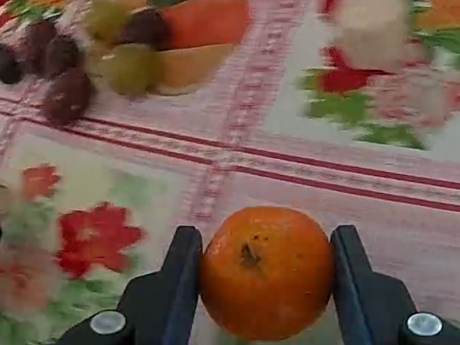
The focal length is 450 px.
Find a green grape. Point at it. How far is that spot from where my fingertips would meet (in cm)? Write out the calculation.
Where the fingertips would meet: at (266, 251), depth ≈ 12.9 cm
Green grape: at (131, 66), depth ≈ 18.5 cm
Ahead = object depth − fingertip depth = 18.5 − 12.9 = 5.6 cm
Right of the fingertips ≈ -5.7 cm
Down from the fingertips ≈ -6.3 cm
Straight-line distance = √(ahead² + right² + down²) = √(5.6² + (-5.7)² + (-6.3)²) = 10.2 cm
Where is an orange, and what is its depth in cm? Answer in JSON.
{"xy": [266, 270], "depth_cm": 10.0}
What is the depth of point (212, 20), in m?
0.209
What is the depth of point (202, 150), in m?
0.174
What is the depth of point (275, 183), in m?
0.159
